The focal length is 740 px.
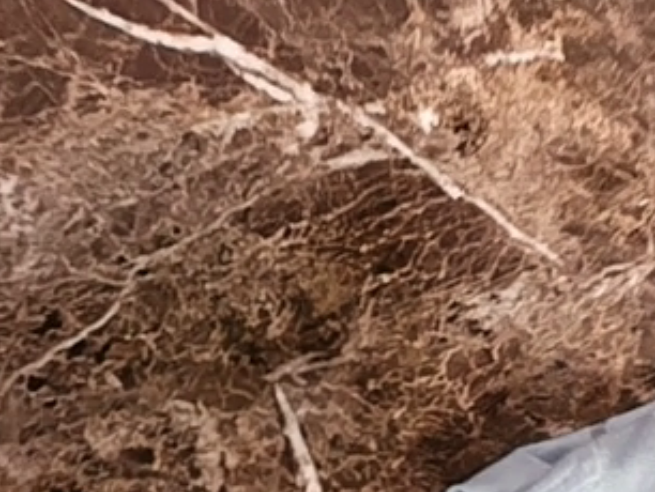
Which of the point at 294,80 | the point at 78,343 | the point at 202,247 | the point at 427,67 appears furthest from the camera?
the point at 427,67

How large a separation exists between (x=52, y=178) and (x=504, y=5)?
7.06 inches

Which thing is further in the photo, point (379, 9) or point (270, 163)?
point (379, 9)

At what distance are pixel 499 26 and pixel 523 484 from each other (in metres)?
0.166

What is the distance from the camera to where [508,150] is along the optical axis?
23.8 centimetres

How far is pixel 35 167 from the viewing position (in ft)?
0.562

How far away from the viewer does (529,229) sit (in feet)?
0.753

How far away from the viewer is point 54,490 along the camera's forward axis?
148 mm

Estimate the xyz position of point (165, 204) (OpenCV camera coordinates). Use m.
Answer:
(-0.040, -0.011, 0.182)

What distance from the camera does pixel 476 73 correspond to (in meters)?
0.244

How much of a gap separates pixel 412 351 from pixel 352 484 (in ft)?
0.132

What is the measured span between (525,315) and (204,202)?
0.102 m

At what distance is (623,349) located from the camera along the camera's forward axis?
0.759ft

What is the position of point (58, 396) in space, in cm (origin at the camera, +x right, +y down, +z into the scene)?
(-6.1, 3.3, 15.5)

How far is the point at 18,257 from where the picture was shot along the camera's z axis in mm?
162

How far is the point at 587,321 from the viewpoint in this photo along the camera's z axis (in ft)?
0.747

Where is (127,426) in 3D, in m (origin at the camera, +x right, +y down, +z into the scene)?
(-0.046, 0.041, 0.159)

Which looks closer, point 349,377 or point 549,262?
point 349,377

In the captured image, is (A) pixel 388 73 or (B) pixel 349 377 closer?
(B) pixel 349 377

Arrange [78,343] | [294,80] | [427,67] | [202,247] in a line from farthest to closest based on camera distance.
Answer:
[427,67], [294,80], [202,247], [78,343]

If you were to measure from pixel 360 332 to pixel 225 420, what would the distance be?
4.4 centimetres

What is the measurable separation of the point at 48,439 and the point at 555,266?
161 mm

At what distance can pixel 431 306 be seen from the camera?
8.03 inches
